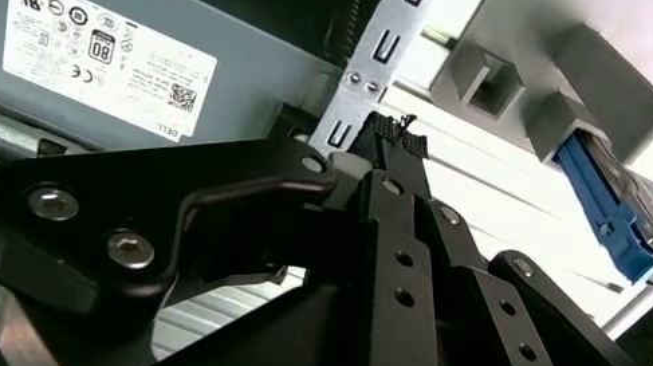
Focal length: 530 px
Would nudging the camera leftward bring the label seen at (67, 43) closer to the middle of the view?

yes

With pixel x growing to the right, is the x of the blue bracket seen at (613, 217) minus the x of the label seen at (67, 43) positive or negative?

positive

